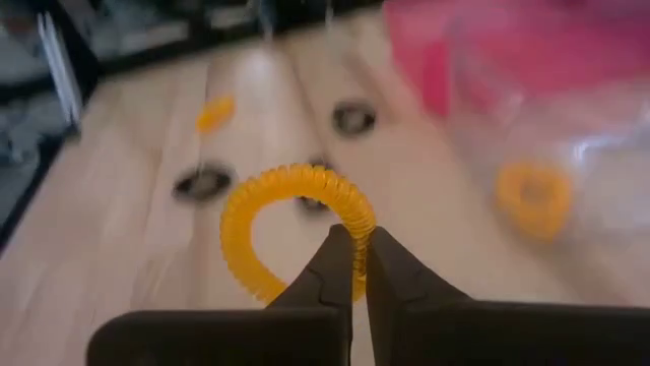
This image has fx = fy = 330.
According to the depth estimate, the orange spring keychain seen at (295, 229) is 10.9 in from the camera.
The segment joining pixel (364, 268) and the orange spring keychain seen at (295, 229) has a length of 7.6 in.
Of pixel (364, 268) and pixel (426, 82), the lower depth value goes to pixel (364, 268).
